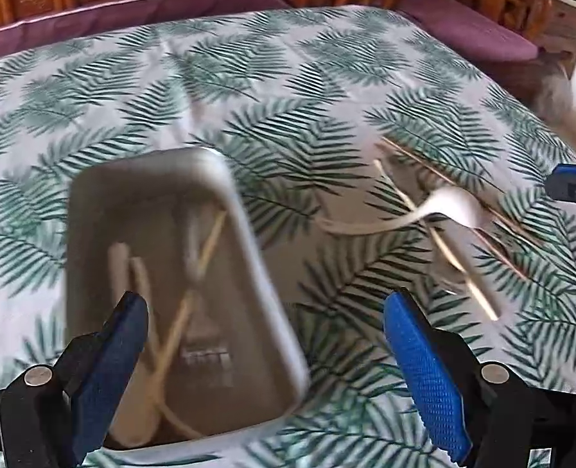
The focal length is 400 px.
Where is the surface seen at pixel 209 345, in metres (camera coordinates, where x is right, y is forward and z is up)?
(-0.051, 0.251, -0.074)

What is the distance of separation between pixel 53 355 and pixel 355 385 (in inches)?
7.96

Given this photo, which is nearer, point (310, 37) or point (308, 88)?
point (308, 88)

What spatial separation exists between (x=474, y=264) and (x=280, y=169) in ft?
0.644

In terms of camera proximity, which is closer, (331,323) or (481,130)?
(331,323)

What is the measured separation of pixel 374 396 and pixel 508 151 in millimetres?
355

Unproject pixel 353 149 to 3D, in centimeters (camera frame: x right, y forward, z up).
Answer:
(6.8, 39.6, 8.5)

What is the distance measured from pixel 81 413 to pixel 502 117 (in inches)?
22.83

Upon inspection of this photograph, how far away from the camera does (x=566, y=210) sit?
373 mm

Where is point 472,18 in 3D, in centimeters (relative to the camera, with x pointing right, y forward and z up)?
(64.7, 109.7, 71.5)

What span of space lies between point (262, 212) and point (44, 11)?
1.162m

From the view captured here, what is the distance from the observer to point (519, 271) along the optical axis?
31.2 cm

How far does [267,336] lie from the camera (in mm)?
256

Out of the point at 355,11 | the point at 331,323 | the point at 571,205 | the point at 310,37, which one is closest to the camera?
the point at 331,323

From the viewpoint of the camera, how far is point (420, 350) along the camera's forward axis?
0.319ft

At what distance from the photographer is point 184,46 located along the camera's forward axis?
52.5cm

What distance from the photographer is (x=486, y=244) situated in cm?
32.9

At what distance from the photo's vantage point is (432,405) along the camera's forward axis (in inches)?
3.41

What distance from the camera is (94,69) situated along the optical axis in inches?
18.47

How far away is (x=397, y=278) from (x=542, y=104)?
1683 mm

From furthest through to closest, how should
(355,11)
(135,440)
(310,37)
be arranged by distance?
1. (355,11)
2. (310,37)
3. (135,440)

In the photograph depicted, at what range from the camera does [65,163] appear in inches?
13.60

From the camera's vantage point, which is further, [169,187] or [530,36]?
[530,36]
